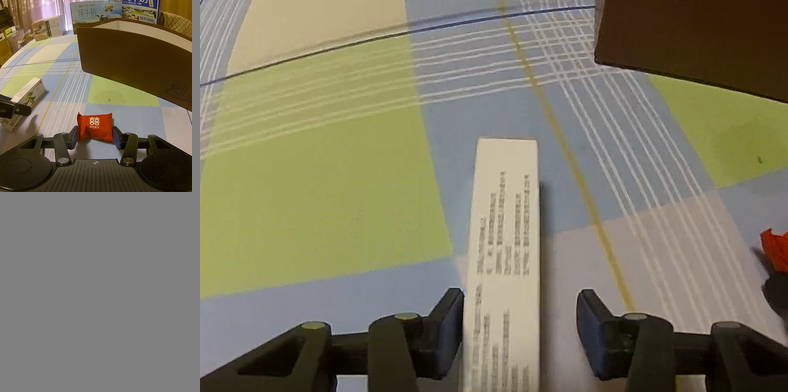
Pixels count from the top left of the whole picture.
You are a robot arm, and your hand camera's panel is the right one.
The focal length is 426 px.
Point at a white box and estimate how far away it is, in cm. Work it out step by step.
Pixel: (507, 254)
Endpoints: (466, 273), (540, 276)
Size in pixels = sqrt((540 - 466)^2 + (276 - 273)^2) = 74 px
Physical size: about 2.6 cm
Depth = focal length * physical size / size in pixels = 426 * 2.6 / 74 = 15.0 cm
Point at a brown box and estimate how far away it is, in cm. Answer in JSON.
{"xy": [761, 20], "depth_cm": 21.4}
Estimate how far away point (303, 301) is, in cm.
17.6
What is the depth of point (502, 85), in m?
0.254
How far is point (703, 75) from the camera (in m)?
0.262
